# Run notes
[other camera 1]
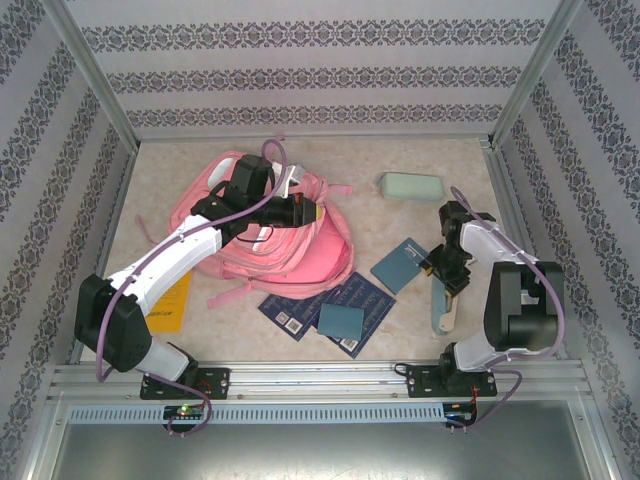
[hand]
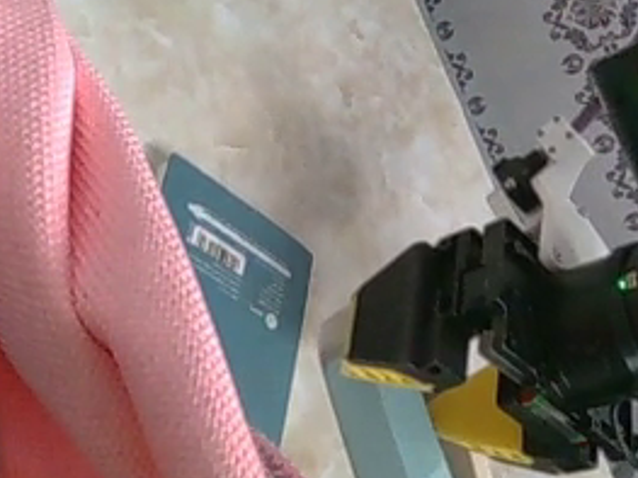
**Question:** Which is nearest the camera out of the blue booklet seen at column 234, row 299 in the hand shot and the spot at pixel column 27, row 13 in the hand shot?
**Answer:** The spot at pixel column 27, row 13 in the hand shot sits closer.

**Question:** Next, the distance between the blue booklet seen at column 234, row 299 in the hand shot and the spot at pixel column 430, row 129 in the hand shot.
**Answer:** It's about 238 millimetres.

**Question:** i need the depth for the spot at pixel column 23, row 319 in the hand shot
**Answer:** About 95 millimetres from the camera.

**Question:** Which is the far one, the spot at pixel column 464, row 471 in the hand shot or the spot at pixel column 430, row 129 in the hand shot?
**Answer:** The more distant is the spot at pixel column 430, row 129 in the hand shot.

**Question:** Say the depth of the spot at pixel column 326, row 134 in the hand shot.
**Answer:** 523 millimetres or so.

